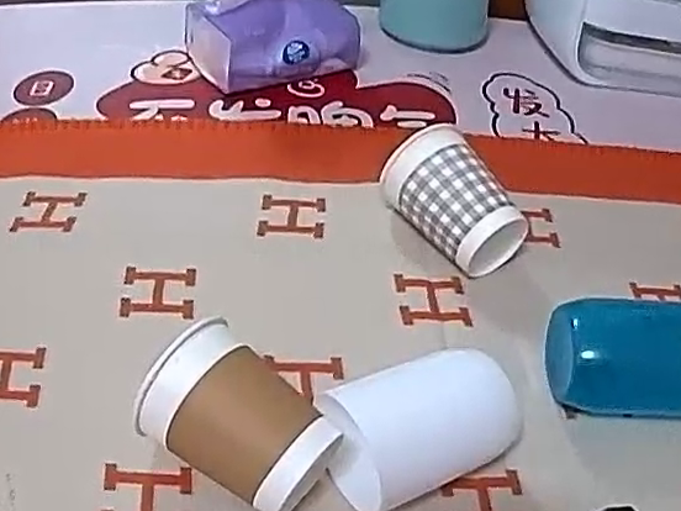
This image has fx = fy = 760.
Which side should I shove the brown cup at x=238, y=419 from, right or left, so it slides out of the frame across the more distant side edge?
Left.
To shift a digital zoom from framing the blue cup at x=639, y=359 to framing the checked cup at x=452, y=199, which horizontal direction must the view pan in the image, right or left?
Left.
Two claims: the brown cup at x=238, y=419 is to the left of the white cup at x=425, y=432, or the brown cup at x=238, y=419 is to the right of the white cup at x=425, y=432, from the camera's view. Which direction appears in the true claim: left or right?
Left.
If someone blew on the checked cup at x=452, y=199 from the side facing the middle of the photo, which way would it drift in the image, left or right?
Right.
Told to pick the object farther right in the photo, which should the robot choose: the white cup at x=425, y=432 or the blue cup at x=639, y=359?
The blue cup.
